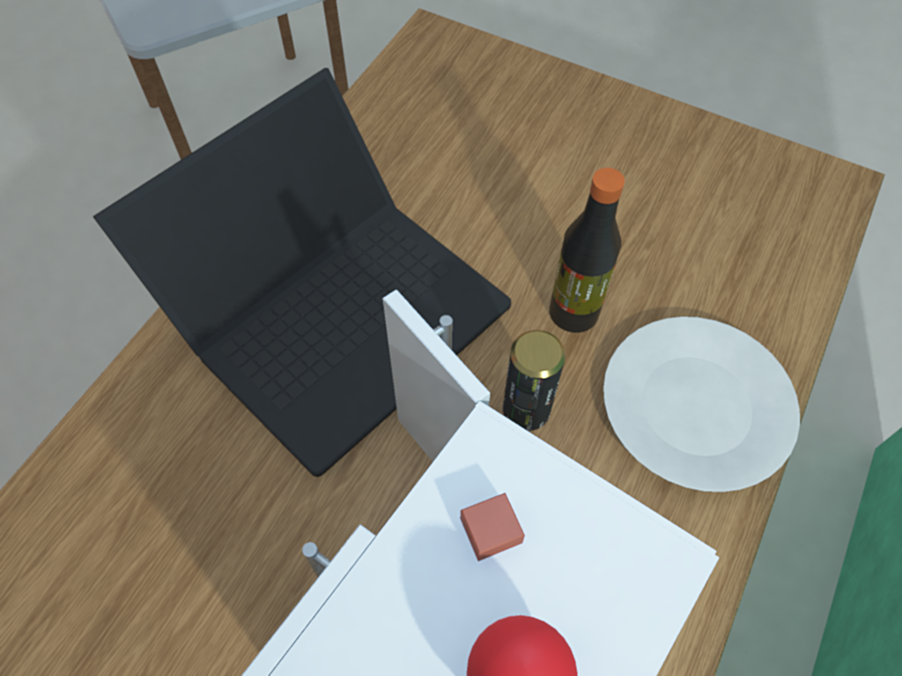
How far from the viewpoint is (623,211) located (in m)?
1.01

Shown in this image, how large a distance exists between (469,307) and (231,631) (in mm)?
430

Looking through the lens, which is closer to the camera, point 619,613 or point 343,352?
point 619,613

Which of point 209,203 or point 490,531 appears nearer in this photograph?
point 490,531

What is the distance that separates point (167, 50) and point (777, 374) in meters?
1.23

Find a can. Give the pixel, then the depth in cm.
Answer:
(533, 378), 74.3 cm

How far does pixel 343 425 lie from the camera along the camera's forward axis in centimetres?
84.2

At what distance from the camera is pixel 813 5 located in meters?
2.23

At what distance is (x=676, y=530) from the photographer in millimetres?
547

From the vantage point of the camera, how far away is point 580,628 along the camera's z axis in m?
0.51

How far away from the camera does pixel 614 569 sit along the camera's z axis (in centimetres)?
53.4

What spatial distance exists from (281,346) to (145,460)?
189mm

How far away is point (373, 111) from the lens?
3.611 feet

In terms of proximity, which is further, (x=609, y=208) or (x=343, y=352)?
(x=343, y=352)

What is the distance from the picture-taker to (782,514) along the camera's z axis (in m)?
1.47

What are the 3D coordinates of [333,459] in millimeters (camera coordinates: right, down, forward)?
(-124, 129, 823)

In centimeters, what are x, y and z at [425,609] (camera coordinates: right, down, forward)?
(-1.7, 18.1, 52.0)

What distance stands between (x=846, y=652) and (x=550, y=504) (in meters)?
0.95

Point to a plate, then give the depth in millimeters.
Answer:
(701, 404), 866 millimeters
